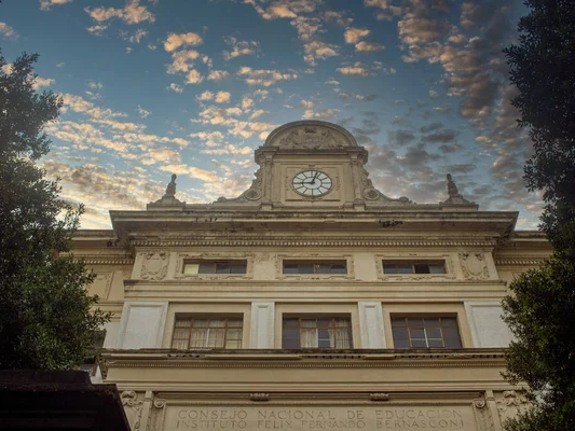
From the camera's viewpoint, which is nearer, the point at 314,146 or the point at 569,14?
the point at 569,14

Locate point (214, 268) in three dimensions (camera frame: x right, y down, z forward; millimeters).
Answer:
(-2761, 2009, 19771)

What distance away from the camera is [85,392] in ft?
19.4

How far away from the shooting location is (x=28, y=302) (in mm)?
12098

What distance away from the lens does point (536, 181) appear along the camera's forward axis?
1209cm

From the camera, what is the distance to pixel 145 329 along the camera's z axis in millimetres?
17754

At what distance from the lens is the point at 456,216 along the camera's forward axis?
20063 mm

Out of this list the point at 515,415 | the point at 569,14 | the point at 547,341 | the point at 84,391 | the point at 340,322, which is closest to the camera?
the point at 84,391

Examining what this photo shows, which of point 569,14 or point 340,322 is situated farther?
point 340,322

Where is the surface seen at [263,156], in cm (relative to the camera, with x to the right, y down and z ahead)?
(-104, -257, 2291)

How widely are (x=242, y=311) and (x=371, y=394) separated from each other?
524 centimetres

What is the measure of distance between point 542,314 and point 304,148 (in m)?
14.1

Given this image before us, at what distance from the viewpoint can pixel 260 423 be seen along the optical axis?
15.7m

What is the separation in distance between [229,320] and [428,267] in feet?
25.4

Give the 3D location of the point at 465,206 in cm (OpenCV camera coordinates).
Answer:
(721, -37, 2120)

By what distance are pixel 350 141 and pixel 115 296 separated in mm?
11843

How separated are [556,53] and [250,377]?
12340 millimetres

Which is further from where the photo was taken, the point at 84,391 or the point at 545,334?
the point at 545,334

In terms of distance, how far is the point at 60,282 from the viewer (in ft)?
44.0

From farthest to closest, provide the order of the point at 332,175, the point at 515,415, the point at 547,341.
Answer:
the point at 332,175 > the point at 515,415 > the point at 547,341

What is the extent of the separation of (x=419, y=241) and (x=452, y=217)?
5.20 feet

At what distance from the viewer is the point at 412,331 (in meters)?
18.2

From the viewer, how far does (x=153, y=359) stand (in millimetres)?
16797
